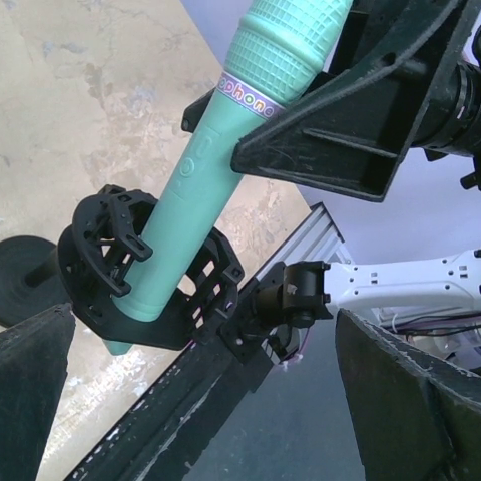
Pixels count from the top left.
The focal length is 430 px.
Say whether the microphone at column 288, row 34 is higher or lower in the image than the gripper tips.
In the image, the microphone at column 288, row 34 appears higher than the gripper tips.
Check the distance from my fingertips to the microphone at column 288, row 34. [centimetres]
12.7 cm in a straight line.
